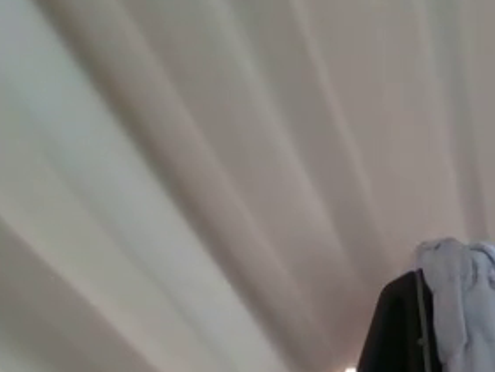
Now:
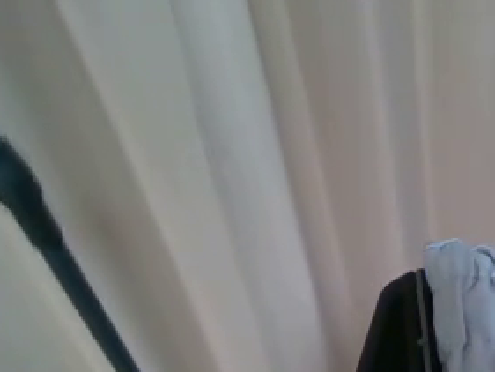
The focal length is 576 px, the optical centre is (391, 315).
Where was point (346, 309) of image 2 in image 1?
[283, 283]
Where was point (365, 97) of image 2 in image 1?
[220, 37]
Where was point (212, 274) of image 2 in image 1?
[114, 281]
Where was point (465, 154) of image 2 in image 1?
[372, 77]
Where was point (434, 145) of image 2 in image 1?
[331, 75]
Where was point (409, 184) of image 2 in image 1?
[313, 129]
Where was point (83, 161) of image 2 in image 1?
out of view
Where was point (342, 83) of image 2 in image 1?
[188, 24]
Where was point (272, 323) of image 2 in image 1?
[198, 321]
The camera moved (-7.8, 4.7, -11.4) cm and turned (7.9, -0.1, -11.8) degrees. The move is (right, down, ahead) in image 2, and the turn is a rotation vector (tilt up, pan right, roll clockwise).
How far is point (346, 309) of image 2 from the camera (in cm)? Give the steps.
In image 1: (283, 283)
Lens distortion: small
Corrected for the turn = (283, 283) rotated by (-7.9, 0.1, 11.8) degrees = (285, 341)
Shift in x = 285 − 346 = -61 px
Pixels from centre = 285 − 391 = -106 px
Depth = (focal length × move right − pixels from centre × move ahead) ÷ shift = (576 × (-7.8) − (-106) × (-11.4)) ÷ (-61) = (-4492.8 − 1208.4) ÷ (-61) = -5701.2 ÷ (-61) = 93.5 cm
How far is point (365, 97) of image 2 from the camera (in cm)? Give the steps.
In image 1: (220, 37)
Lens distortion: small
Corrected for the turn = (220, 37) rotated by (-7.9, 0.1, 11.8) degrees = (280, 102)
Shift in x = 280 − 365 = -85 px
Pixels from centre = 280 − 391 = -111 px
Depth = (focal length × move right − pixels from centre × move ahead) ÷ shift = (576 × (-7.8) − (-111) × (-11.4)) ÷ (-85) = (-4492.8 − 1265.4) ÷ (-85) = -5758.2 ÷ (-85) = 67.7 cm
